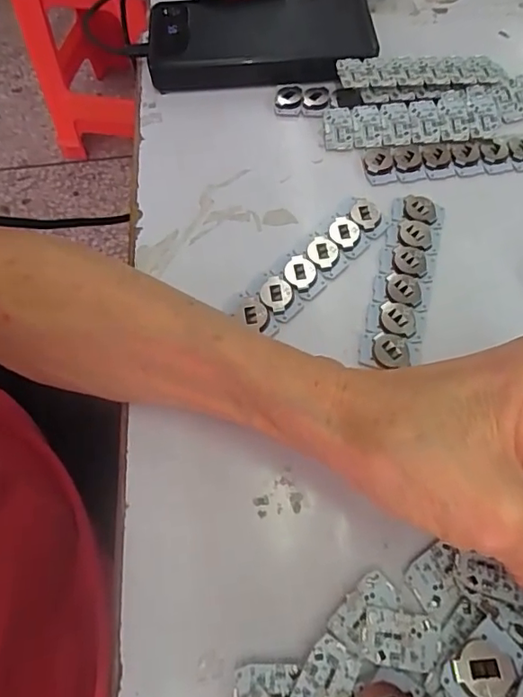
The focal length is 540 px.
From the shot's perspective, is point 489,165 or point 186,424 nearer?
point 186,424

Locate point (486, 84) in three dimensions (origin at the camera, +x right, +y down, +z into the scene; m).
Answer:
(0.148, -0.174, 0.322)

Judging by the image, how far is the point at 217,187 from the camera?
31.7 centimetres

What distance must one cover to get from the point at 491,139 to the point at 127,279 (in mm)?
237

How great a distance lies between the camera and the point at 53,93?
1.209 meters

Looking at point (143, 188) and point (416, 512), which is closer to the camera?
point (416, 512)

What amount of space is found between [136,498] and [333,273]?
0.477 ft

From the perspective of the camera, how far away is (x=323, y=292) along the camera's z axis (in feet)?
0.937

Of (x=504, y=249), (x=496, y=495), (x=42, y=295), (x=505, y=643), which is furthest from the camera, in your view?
(x=504, y=249)

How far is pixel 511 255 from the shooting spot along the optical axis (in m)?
0.289

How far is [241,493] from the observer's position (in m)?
0.253

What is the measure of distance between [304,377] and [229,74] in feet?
0.779

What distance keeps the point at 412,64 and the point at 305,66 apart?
7.1 centimetres

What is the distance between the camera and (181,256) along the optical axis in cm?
29.8

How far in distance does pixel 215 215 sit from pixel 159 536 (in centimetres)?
16.9

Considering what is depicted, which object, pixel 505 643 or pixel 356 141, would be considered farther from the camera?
pixel 356 141

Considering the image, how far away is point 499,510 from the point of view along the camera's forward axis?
0.164 metres

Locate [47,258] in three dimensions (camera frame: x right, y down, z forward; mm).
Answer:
(-98, -44, 246)

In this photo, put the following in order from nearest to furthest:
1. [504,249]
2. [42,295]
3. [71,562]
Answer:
[42,295] < [504,249] < [71,562]

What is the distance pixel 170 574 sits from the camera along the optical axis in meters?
0.244

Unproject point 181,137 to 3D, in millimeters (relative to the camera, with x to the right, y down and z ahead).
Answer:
(-52, -141, 336)

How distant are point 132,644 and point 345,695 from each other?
8.3 centimetres

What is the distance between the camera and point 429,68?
32.2cm
